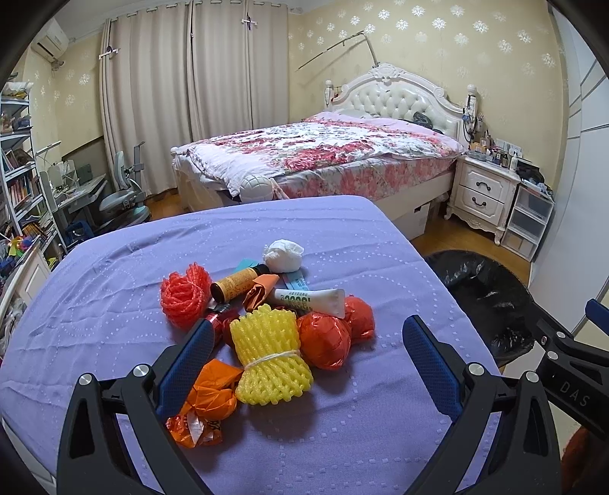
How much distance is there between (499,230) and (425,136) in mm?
903

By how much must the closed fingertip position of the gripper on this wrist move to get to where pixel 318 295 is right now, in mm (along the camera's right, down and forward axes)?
(9, -2, 63)

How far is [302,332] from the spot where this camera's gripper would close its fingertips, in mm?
39

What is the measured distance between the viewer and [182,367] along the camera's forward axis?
0.072 m

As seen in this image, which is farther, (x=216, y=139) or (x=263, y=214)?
(x=216, y=139)

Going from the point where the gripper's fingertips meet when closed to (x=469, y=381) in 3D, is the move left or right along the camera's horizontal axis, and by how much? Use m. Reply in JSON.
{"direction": "right", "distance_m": 0.054}

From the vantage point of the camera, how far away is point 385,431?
0.127m

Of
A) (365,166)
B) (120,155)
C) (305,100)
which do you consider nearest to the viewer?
(365,166)

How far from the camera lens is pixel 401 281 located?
25.4 cm

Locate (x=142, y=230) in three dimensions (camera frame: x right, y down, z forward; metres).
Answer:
(-0.345, -0.052, 0.398)

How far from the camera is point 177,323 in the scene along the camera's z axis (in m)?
0.191

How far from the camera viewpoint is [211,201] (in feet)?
3.323

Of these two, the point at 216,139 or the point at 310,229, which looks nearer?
the point at 310,229

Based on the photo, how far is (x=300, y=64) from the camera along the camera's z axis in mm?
2452

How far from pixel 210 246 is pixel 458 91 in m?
2.314

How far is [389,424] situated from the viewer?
0.430ft

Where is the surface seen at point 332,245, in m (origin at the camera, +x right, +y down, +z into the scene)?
(0.034, -0.014, 0.319)

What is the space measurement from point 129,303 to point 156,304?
0.167 ft

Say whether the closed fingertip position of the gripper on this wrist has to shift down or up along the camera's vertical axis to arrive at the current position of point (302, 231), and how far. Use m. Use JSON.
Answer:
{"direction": "up", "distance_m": 0.071}

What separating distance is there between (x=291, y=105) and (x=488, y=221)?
9.543 ft

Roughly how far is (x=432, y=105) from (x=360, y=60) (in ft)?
3.576

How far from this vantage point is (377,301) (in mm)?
232

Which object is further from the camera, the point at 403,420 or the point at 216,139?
the point at 216,139

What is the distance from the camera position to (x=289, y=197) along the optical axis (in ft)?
2.291

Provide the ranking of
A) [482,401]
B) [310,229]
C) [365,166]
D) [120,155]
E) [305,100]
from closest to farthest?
[482,401], [310,229], [365,166], [120,155], [305,100]

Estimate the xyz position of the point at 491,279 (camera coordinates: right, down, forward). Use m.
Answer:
(0.391, 0.051, 0.384)

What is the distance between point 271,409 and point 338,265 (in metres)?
0.183
